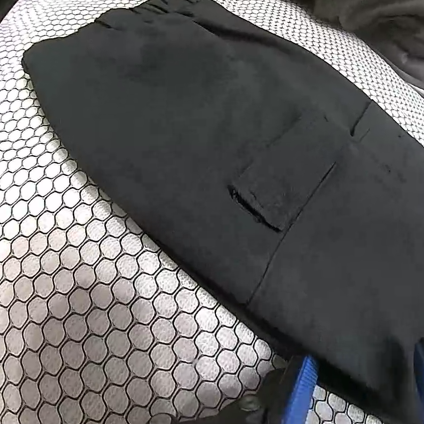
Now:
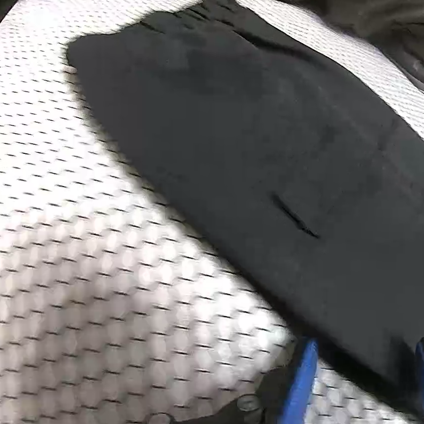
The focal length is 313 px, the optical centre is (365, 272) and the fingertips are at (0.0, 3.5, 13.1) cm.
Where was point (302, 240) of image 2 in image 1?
[264, 234]
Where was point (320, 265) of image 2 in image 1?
[287, 261]
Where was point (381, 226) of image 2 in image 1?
[356, 215]
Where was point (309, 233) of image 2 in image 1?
[269, 226]
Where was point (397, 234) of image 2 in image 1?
[374, 223]
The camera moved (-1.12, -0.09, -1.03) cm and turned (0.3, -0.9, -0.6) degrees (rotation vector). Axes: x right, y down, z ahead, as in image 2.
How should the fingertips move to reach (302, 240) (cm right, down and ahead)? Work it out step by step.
Same point in image 1: (264, 234)
Lens distortion: too large to triangulate
Depth: about 14.1 cm
Right of the camera = (x - centre x) * depth / focal length = (302 - 365) * 14.1 / 313 = -2.8 cm
Down from the camera = (y - centre y) * depth / focal length = (240 - 272) * 14.1 / 313 = -1.4 cm
Offset = (right, down, depth) - fingertips = (-2.8, -1.4, 14.1) - (0.0, 3.5, 13.1) = (-2.8, -4.9, 1.0) cm
Between the fingers? no
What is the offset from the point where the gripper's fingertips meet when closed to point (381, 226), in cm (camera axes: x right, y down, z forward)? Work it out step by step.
Same point in image 1: (356, 215)
Lens distortion: small
Without the rotation = (356, 215) rotated by (-0.3, 0.9, 0.6) degrees = (362, 217)
Disparity in x = 362 - 381 = -19 px
Pixels from centre = 362 - 365 = -3 px
Depth = (focal length * move right - pixels from centre * move ahead) / disparity = (313 * (-1.12) - (-3) * (-1.03)) / (-19) = (-350.56 - 3.09) / (-19) = -353.65 / (-19) = 18.6 cm
Right of the camera = (x - centre x) * depth / focal length = (381 - 365) * 18.6 / 313 = 1.0 cm
Down from the camera = (y - centre y) * depth / focal length = (226 - 272) * 18.6 / 313 = -2.7 cm
Offset = (right, down, depth) - fingertips = (1.0, -2.7, 18.6) - (0.0, 3.5, 13.1) = (1.0, -6.2, 5.5) cm
Between the fingers? no
